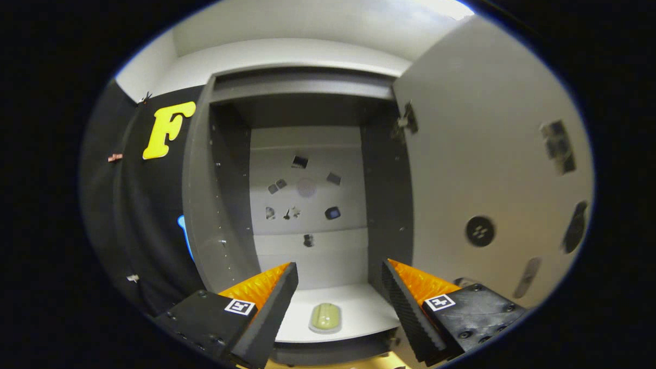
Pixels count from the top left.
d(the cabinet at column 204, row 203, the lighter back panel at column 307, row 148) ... 36.9 centimetres
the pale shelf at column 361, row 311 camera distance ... 34.6 centimetres
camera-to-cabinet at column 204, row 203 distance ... 24.5 centimetres
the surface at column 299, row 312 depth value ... 34.9 centimetres
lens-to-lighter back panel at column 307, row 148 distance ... 54.4 centimetres
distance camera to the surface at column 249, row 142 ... 50.9 centimetres
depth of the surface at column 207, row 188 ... 26.0 centimetres
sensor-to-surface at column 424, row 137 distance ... 24.5 centimetres
